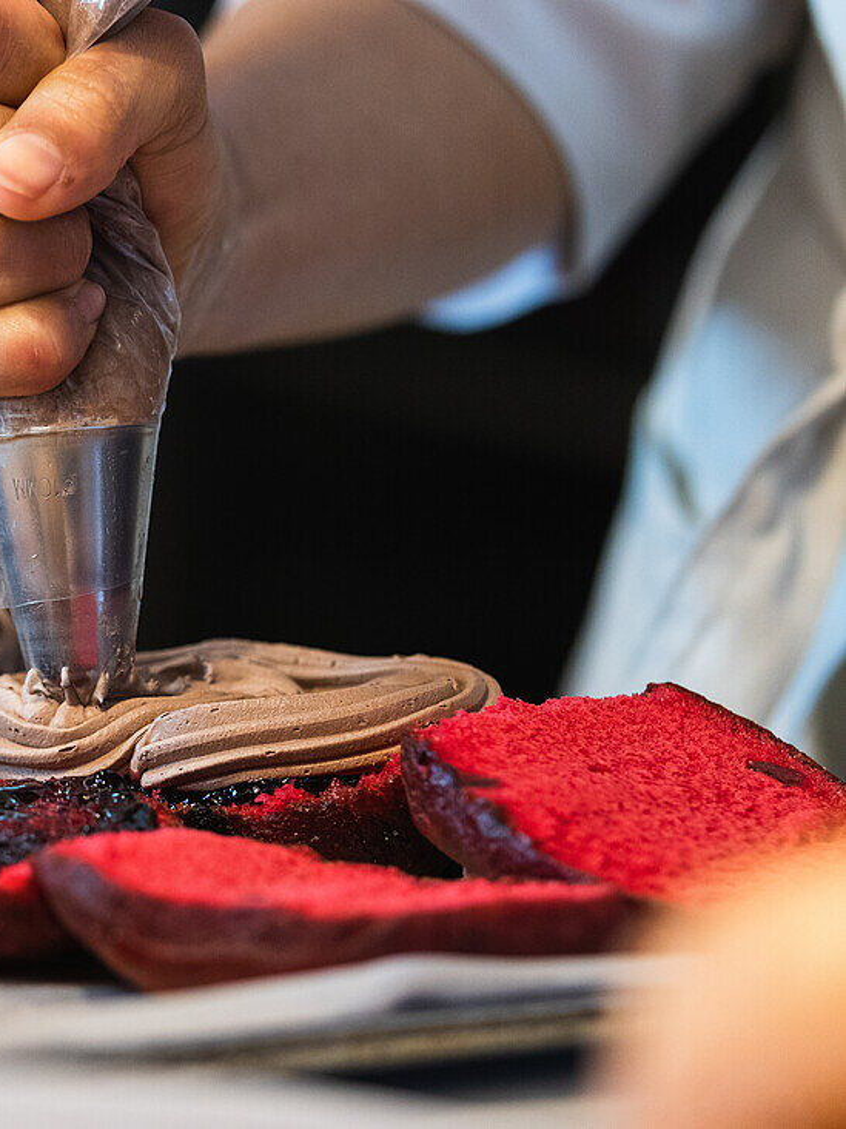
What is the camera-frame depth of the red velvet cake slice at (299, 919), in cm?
94.7
